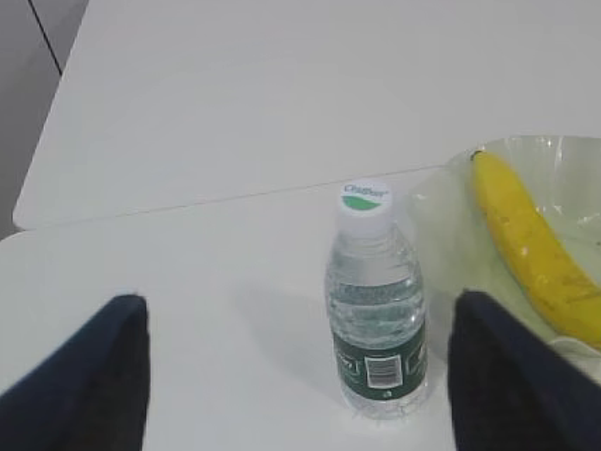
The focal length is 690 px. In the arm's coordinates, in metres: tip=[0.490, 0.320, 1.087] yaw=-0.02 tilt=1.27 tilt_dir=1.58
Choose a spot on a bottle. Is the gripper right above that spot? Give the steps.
Bottle: pixel (376, 316)
Going straight down, the gripper lands: below the image
Offset right in the image ≈ 0.026 m
Offset up in the image ≈ 0.175 m
Image right, in the arm's axes = (cos(yaw), sin(yaw)) = (cos(-0.02), sin(-0.02)) = (1.000, -0.020)
Image up, in the arm's axes = (-sin(yaw), cos(yaw)) = (0.020, 1.000)
Move = offset right × image right + offset up × image up = 0.026 × (1.000, -0.020) + 0.175 × (0.020, 1.000) = (0.029, 0.174) m
Target = tip + move = (0.490, 0.320) + (0.029, 0.174) = (0.519, 0.494) m
Distance to move = √(0.029² + 0.174²) = 0.176 m
Lined up (within 0.02 m)? 0.176 ≥ 0.02, so no
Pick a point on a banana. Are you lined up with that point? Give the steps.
Banana: pixel (538, 252)
Going straight down, the gripper lands: below the image
Offset right in the image ≈ 0.149 m
Offset up in the image ≈ 0.272 m
Image right, in the arm's axes = (cos(yaw), sin(yaw)) = (cos(-0.02), sin(-0.02)) = (1.000, -0.020)
Image up, in the arm's axes = (-sin(yaw), cos(yaw)) = (0.020, 1.000)
Move = offset right × image right + offset up × image up = 0.149 × (1.000, -0.020) + 0.272 × (0.020, 1.000) = (0.154, 0.269) m
Target = tip + move = (0.490, 0.320) + (0.154, 0.269) = (0.644, 0.589) m
Distance to move = √(0.154² + 0.269²) = 0.310 m
Lined up (within 0.02 m)? 0.310 ≥ 0.02, so no
